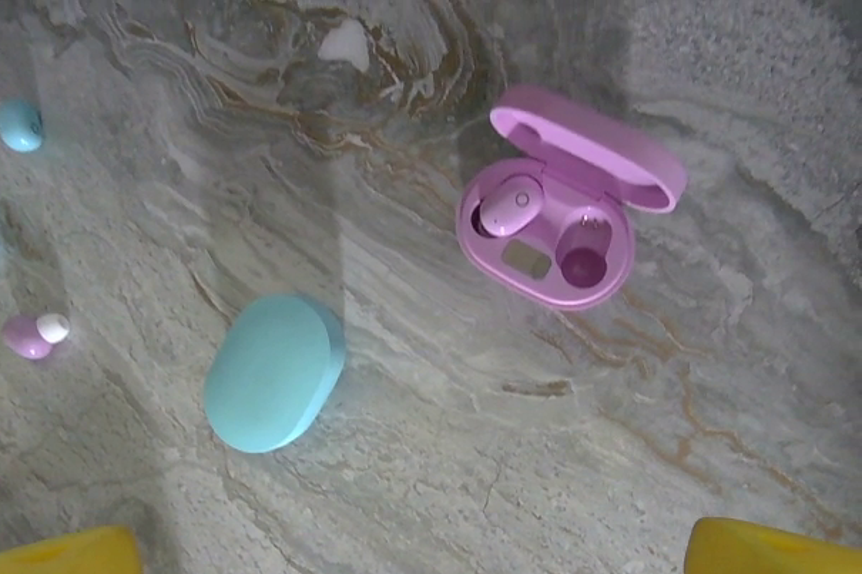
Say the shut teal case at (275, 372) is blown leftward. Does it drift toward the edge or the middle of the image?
The edge
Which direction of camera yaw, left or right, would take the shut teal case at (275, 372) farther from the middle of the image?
Right
